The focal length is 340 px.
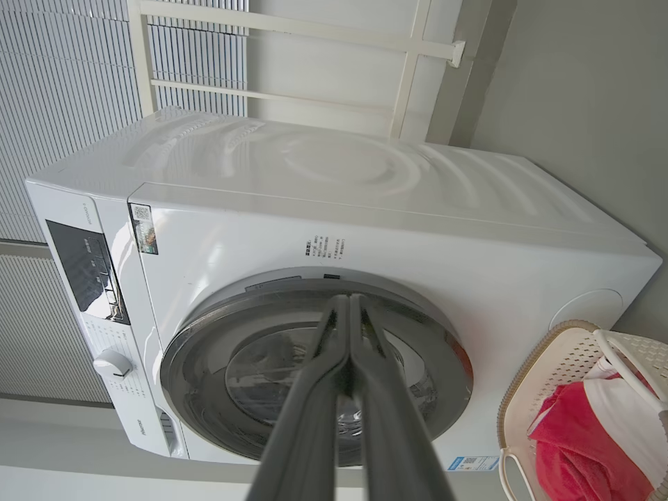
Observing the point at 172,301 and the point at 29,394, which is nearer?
the point at 172,301

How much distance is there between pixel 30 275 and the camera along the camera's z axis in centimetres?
161.0

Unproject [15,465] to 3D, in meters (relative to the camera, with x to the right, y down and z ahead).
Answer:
(-1.752, 1.185, 1.787)

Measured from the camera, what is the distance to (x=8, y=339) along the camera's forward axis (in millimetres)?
1848

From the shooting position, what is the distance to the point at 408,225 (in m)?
0.418

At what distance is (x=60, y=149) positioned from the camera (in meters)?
1.314

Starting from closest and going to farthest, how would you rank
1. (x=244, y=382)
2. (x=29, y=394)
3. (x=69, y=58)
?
(x=244, y=382) → (x=69, y=58) → (x=29, y=394)

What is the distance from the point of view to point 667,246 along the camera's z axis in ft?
1.477

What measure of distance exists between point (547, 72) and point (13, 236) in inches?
84.04

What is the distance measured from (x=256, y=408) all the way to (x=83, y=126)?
1.292m

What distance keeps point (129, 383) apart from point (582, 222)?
763 millimetres

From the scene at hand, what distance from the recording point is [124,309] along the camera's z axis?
19.16 inches

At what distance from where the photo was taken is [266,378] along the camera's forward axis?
56.7 cm

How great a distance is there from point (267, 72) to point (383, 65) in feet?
1.284

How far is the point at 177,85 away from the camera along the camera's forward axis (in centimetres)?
117.3

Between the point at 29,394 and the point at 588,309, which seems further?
the point at 29,394

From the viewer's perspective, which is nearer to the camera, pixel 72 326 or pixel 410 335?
pixel 410 335

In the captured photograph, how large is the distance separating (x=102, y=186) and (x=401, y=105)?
0.959 meters

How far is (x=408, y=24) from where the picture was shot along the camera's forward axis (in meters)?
1.081

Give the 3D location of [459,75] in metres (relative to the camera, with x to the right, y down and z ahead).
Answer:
(0.387, -0.542, 1.049)

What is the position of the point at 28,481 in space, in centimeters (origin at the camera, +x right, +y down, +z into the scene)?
(-163.1, 123.0, 173.3)

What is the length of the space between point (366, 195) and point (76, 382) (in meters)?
2.432

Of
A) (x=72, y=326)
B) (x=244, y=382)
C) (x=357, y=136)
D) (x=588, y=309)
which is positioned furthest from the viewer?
(x=72, y=326)
